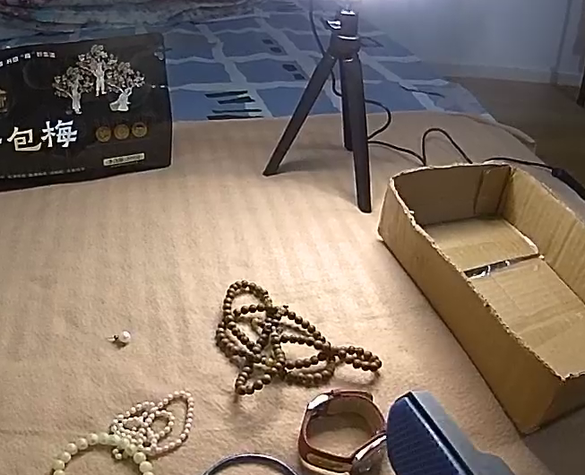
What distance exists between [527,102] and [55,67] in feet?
5.990

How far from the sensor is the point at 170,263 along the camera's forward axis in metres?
0.475

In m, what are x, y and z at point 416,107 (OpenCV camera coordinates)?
(0.206, -0.205, 0.862)

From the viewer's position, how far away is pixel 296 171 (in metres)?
0.632

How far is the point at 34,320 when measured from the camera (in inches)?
15.64

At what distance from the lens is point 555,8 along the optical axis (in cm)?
196.5

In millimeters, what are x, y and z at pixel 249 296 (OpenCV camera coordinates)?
(-35, 48, 453)

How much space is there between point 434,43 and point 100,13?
1301mm

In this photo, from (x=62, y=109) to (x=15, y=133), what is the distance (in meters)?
0.057

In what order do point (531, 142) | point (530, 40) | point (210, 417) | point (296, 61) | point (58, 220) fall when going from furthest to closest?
point (530, 40) > point (296, 61) > point (531, 142) > point (58, 220) > point (210, 417)

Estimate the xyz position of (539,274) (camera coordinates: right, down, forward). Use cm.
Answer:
(24.7, 3.5, 50.5)

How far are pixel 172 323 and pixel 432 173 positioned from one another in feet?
0.934

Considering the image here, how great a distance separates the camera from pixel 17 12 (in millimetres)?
1044

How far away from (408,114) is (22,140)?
1.762ft

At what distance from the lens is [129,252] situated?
0.482 m

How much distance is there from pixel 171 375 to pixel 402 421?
0.956 ft

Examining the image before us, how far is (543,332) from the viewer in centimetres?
43.5

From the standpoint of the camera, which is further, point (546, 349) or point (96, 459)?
point (546, 349)

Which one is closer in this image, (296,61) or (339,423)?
(339,423)

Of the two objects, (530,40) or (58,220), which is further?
(530,40)

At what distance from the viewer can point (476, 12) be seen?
6.287 feet

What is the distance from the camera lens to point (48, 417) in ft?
1.076

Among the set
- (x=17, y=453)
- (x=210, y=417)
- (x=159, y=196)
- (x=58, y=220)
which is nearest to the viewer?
(x=17, y=453)
